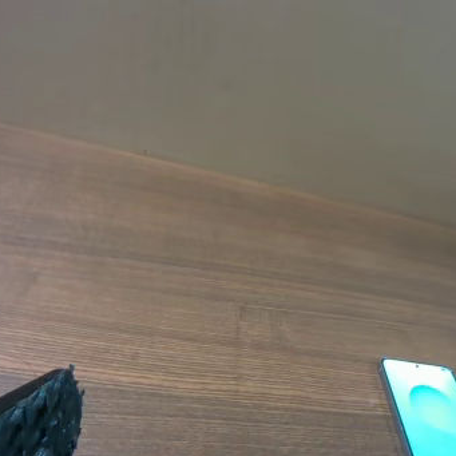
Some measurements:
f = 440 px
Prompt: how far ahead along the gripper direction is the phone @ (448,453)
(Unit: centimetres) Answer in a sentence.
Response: In the gripper's forward direction, the gap from the tips to the phone @ (448,453) measures 13.8 centimetres.

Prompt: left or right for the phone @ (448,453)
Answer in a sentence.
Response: From the hand's current position, the phone @ (448,453) is to the right.

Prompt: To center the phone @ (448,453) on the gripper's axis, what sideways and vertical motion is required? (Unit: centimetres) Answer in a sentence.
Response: The in-plane displacement from the gripper axis to the phone @ (448,453) amounts to 11.2 centimetres right and 19.7 centimetres down.

